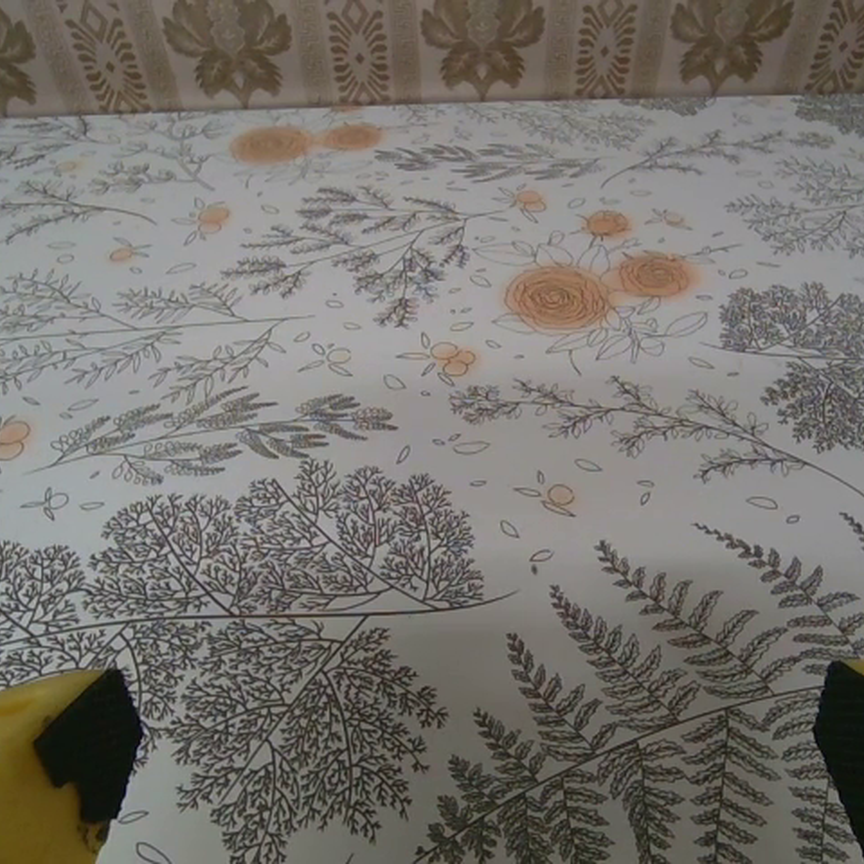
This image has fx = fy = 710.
The line-drawn rose @ column 557, row 297: how do the jaws need to move on all three axes to get there, in inches? Just the number. Count right and up and forward as positive.
=> [1.3, 0.2, 7.7]
Is the sheet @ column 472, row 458 within a radius of 4 inches around the gripper fingertips?
=> No
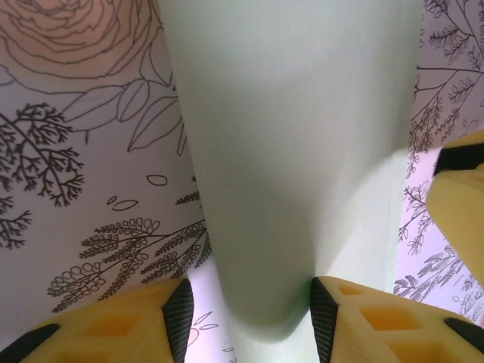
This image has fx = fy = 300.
The line-drawn rose @ column 78, row 45: how do the jaws need to move on all three axes to get there, in inches? Just the number. Use signs: + is right and up and forward.
=> [-1.4, 2.8, -0.1]
